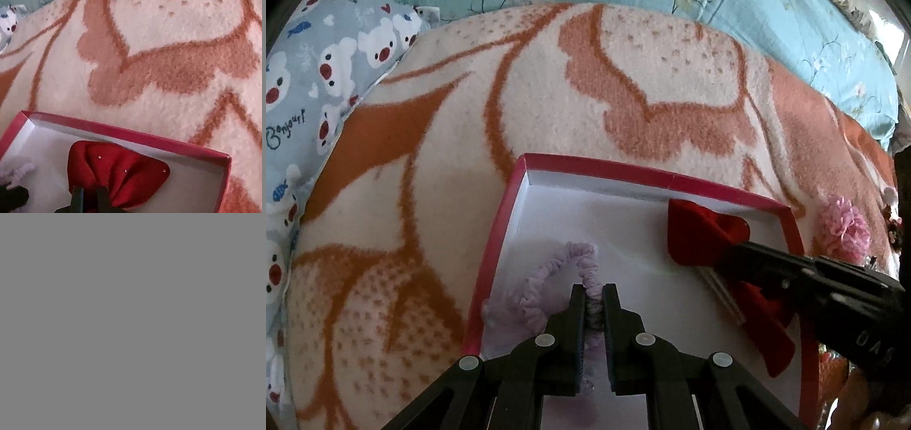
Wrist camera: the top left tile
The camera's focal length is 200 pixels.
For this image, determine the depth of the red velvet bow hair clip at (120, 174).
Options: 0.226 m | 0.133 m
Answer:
0.133 m
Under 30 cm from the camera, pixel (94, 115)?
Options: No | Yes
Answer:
Yes
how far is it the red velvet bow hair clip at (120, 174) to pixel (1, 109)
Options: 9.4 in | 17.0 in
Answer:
9.4 in
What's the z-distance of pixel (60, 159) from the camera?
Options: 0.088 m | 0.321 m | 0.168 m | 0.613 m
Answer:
0.168 m
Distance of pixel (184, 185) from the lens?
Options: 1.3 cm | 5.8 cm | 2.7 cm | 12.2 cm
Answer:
12.2 cm
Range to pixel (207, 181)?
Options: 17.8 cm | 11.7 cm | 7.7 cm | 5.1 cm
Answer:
11.7 cm
